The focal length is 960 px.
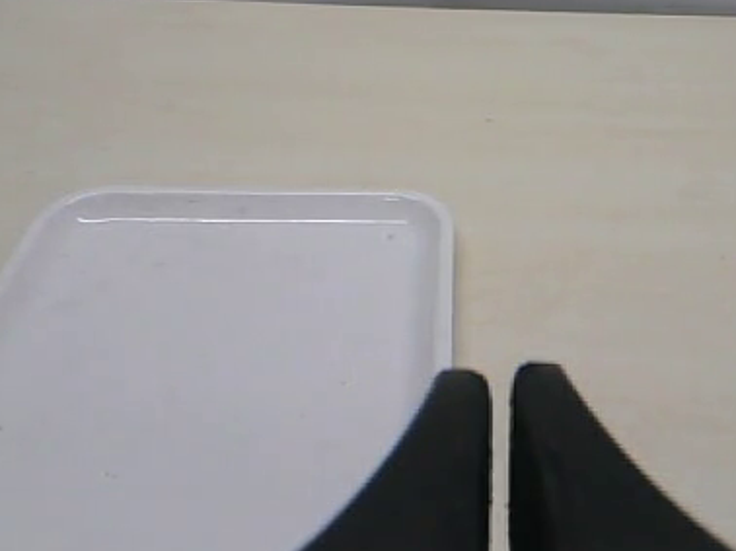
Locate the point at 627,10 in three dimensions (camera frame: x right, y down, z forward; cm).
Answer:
(19.3, -19.7, 69.1)

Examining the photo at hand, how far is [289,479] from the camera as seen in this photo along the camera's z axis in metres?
0.361

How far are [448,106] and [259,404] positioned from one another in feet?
0.831

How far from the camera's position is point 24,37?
2.168ft

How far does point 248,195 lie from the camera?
19.02 inches

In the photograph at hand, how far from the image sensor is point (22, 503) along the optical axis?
0.360 metres

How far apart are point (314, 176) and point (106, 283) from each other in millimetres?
122

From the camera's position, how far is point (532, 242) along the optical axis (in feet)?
1.516

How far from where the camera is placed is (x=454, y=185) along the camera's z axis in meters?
0.504

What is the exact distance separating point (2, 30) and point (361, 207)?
0.334 meters

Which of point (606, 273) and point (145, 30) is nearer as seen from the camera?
point (606, 273)

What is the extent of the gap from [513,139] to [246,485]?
26.7 centimetres

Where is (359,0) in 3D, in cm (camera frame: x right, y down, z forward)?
(-0.7, -20.5, 71.0)

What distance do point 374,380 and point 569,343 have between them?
8.4cm

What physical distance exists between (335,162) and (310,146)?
0.073ft

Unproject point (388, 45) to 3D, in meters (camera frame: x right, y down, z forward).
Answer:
(0.013, -0.154, 0.639)

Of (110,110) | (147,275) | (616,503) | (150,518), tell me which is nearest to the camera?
(616,503)

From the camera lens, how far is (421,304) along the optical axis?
16.93 inches

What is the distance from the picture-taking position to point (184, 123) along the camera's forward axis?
564 millimetres

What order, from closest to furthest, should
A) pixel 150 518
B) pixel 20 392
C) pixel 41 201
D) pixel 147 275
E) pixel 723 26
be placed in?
1. pixel 150 518
2. pixel 20 392
3. pixel 147 275
4. pixel 41 201
5. pixel 723 26

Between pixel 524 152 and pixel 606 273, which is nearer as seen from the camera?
pixel 606 273

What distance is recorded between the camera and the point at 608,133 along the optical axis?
0.539m

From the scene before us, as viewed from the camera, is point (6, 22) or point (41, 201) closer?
point (41, 201)
